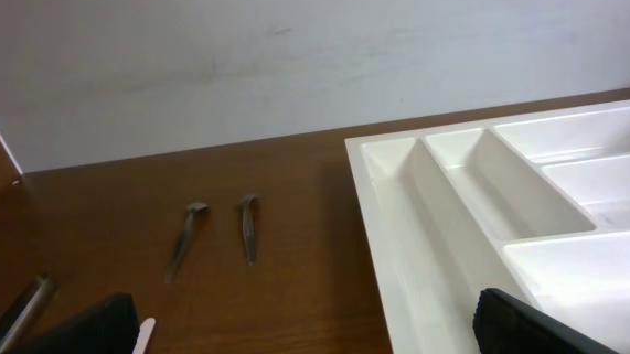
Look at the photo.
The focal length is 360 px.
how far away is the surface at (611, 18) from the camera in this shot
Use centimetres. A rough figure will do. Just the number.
56
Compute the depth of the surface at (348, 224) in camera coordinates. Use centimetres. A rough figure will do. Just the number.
40
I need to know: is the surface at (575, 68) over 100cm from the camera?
No.
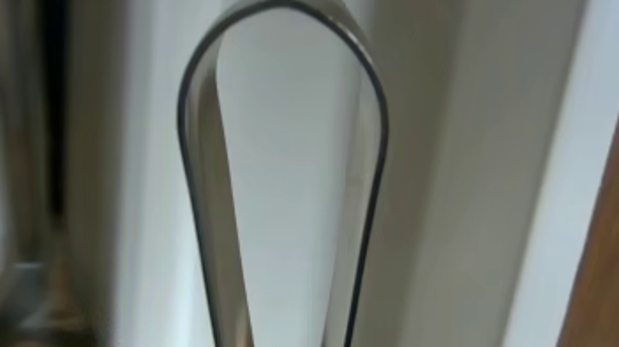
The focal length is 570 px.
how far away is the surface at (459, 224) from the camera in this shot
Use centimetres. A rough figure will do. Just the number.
19
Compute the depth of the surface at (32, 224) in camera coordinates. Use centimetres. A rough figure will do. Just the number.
17
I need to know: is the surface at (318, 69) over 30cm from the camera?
No.
